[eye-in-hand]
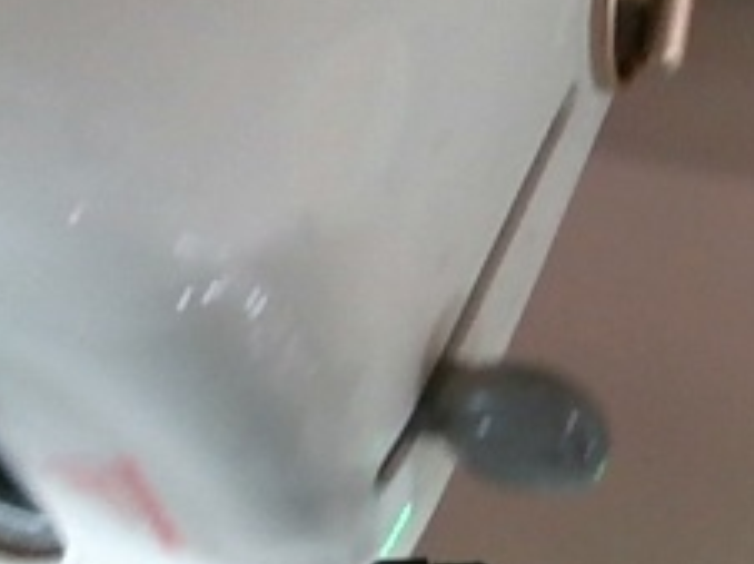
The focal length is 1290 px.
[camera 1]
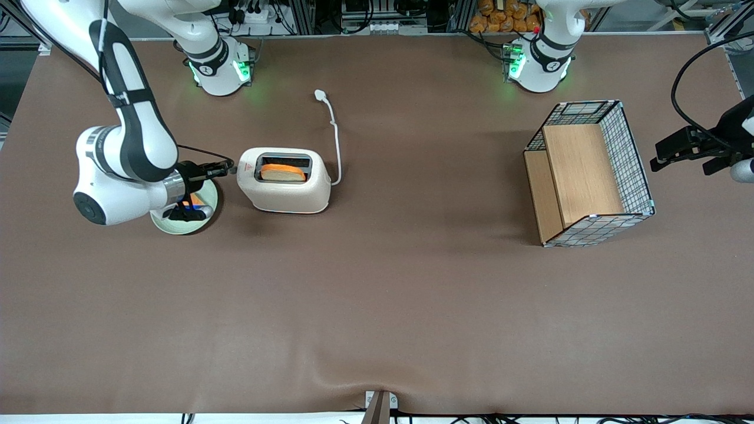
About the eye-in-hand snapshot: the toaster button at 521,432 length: 27 millimeters
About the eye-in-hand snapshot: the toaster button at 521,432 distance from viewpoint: 170 millimeters
